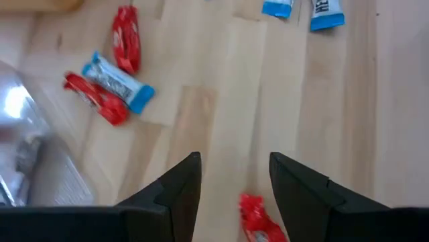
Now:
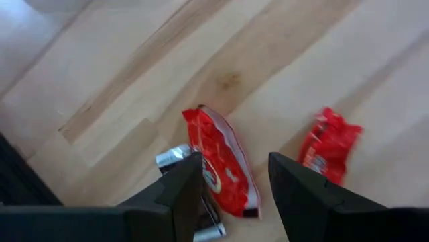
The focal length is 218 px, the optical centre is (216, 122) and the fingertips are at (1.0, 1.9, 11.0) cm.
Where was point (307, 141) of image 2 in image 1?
[243, 226]
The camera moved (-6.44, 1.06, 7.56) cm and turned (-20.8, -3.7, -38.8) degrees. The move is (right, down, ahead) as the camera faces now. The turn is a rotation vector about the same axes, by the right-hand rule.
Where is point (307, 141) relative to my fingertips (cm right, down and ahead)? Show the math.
In image 1: (243, 226)
Lens distortion: small
Without the rotation = (243, 226) rotated by (20.8, 3.7, 38.8) degrees = (213, 144)
Shift in x = 213 - 307 = -94 px
Pixels from centre = 213 - 216 = -3 px
Depth = (focal length * move right - pixels from centre * move ahead) / shift = (218 * (-6.44) - (-3) * 7.56) / (-94) = (-1403.92 - (-22.68)) / (-94) = -1381.24 / (-94) = 14.7 cm
Right of the camera = (x - centre x) * depth / focal length = (307 - 216) * 14.7 / 218 = 6.1 cm
Down from the camera = (y - centre y) * depth / focal length = (141 - 122) * 14.7 / 218 = 1.3 cm
Offset = (right, down, depth) - fingertips = (6.1, 1.3, 14.7) - (1.0, 1.9, 11.0) = (5.1, -0.6, 3.7) cm
Between the fingers? no
